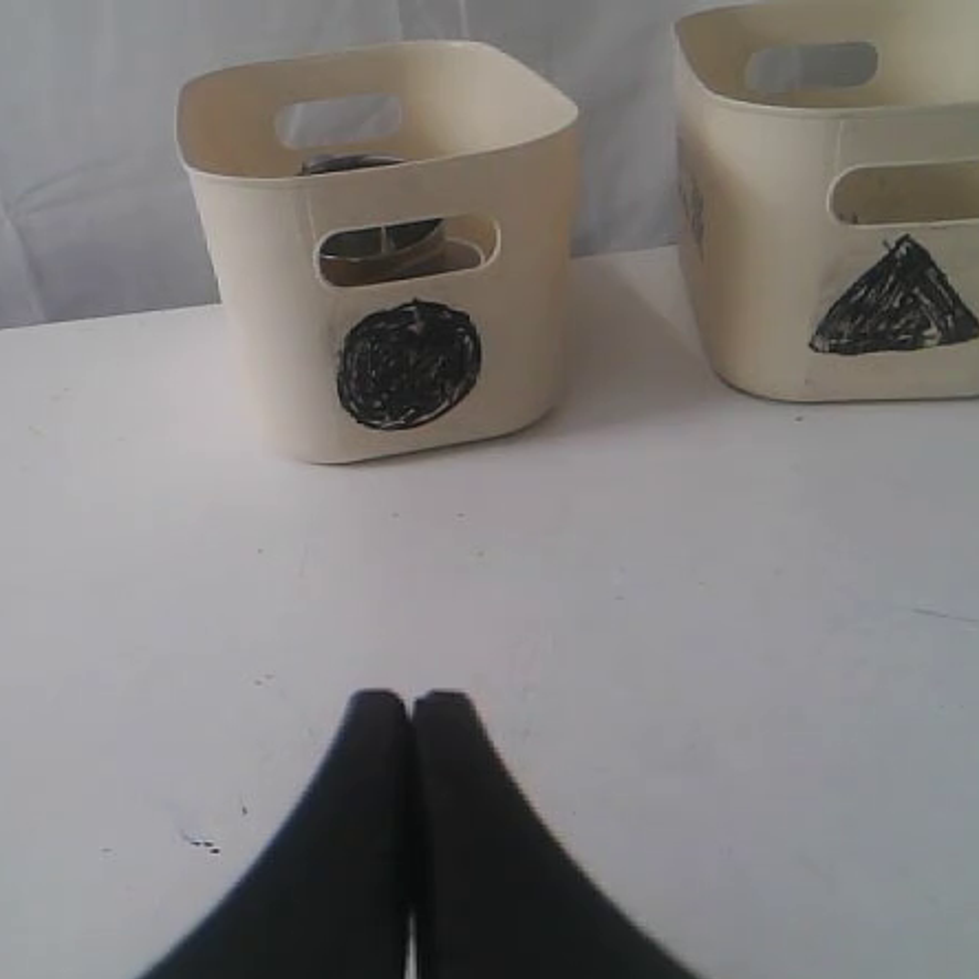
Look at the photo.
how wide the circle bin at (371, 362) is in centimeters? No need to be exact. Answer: 16
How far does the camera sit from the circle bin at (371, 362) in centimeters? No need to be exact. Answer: 49
